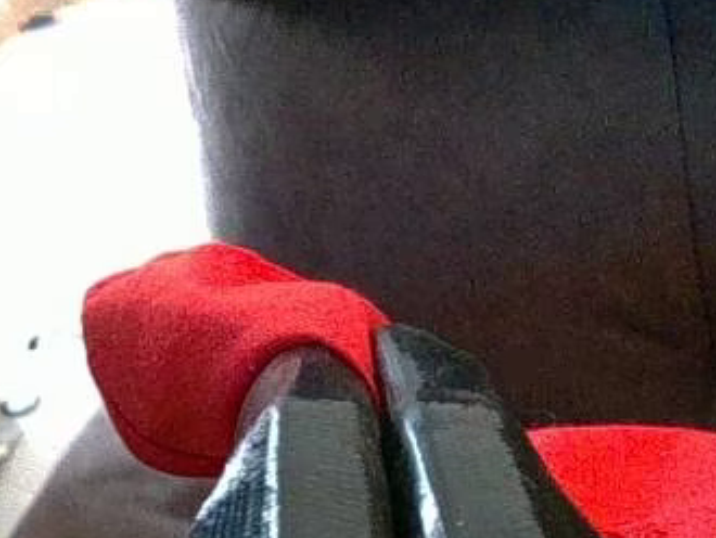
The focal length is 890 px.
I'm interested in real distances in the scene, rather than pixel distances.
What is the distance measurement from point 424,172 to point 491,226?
0.136 ft

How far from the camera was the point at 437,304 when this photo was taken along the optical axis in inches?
17.52

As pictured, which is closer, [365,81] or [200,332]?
[200,332]

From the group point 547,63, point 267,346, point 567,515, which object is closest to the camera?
point 567,515

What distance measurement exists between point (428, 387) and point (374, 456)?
11 mm

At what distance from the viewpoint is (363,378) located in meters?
0.08

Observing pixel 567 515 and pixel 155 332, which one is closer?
pixel 567 515

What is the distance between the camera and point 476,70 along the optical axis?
414 mm

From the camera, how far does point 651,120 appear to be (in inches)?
15.57

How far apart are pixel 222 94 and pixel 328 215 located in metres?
0.09

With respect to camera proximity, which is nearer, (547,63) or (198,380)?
(198,380)

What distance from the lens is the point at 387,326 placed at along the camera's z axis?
0.09 meters

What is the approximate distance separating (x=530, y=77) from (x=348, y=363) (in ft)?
1.13

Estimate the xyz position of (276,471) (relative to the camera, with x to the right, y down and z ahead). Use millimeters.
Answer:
(-6, 15, 63)

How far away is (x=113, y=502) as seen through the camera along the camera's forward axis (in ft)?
1.36

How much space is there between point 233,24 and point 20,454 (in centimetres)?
57.6

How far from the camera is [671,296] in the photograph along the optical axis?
41.0cm

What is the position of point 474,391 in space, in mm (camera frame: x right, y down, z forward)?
(10, 11, 78)

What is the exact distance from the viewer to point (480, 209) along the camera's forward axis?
1.392ft

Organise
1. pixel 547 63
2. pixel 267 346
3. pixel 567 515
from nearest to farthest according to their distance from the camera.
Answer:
pixel 567 515, pixel 267 346, pixel 547 63

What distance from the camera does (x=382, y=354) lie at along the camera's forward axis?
88 millimetres

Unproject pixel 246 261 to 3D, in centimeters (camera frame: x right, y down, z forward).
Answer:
(-1.6, -0.1, 12.4)

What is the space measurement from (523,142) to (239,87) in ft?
0.50
